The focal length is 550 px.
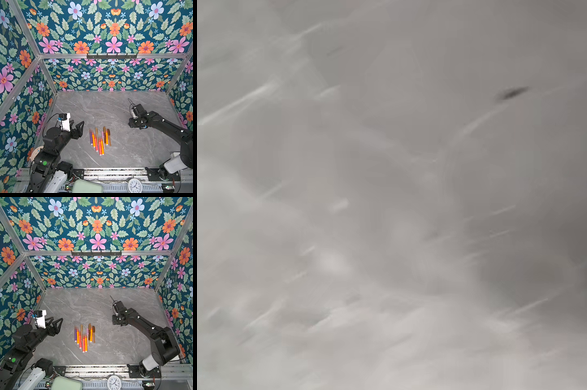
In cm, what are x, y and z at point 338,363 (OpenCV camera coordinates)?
(-1.7, 5.4, 18.3)

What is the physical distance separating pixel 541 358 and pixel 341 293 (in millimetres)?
68

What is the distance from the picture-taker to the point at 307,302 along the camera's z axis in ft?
0.614

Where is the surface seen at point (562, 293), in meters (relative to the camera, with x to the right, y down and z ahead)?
(0.054, 0.029, 0.163)

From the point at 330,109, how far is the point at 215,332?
0.270 feet

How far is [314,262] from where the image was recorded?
187mm

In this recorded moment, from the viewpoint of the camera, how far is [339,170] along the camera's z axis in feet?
0.613

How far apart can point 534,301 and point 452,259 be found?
2.9 cm

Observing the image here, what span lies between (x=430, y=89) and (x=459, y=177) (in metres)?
0.028

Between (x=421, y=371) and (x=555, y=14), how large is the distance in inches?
4.42

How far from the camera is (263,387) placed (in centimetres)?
19.0

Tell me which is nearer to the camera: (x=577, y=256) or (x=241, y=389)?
(x=577, y=256)

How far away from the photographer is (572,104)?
0.548ft

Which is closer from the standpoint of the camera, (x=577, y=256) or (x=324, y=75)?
(x=577, y=256)

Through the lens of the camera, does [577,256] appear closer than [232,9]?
Yes

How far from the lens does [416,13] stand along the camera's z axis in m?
0.183

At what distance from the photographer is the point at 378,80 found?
0.185m

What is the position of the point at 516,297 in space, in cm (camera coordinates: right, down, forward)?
(4.0, 3.1, 16.7)

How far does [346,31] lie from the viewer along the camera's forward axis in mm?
189

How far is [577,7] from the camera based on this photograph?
0.169 metres

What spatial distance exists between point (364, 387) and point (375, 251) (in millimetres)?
43
